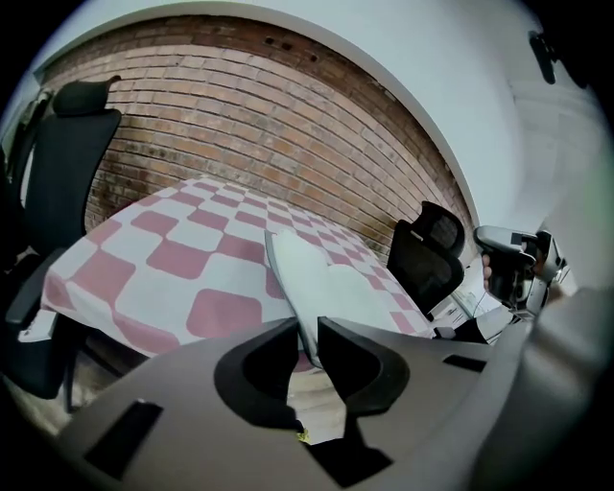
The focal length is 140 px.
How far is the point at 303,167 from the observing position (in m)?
0.571

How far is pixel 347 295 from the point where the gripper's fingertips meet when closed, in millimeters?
160

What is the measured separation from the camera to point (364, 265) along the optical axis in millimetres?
458

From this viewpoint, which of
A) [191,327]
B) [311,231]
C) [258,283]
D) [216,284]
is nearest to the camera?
[191,327]

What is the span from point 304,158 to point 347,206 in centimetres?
31.4

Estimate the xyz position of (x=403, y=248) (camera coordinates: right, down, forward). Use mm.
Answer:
(531, 16, 702)

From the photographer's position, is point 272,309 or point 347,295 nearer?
point 272,309

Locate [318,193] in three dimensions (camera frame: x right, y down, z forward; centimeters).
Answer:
(6.1, -24.4, 64.5)

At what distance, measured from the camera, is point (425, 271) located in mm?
531

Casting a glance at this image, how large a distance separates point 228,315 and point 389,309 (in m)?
0.342

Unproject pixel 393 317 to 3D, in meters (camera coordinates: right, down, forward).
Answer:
(0.203, 0.167, 0.284)

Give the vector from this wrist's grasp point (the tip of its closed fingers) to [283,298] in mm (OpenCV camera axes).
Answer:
(-40, 22, 87)

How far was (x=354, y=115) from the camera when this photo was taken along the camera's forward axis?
1.554ft

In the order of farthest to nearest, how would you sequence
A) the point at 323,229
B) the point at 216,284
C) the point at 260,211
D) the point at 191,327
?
the point at 323,229, the point at 260,211, the point at 216,284, the point at 191,327

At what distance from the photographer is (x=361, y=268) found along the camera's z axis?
16.85 inches

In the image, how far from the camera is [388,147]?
1.851ft

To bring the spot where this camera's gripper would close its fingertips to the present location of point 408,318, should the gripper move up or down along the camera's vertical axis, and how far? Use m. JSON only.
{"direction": "down", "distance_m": 0.136}

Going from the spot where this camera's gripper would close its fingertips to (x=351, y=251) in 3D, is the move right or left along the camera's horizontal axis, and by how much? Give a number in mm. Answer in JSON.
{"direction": "right", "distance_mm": 157}

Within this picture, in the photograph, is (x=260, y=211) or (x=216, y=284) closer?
(x=216, y=284)

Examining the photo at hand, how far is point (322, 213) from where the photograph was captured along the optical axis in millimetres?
704

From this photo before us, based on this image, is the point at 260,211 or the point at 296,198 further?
the point at 296,198

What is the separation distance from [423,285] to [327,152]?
71.8 cm

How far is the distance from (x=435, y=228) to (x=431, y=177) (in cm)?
43.5

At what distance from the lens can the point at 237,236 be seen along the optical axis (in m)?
0.277

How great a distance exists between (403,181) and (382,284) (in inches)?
24.70

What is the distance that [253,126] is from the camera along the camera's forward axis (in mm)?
446

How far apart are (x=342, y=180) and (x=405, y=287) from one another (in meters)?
0.621
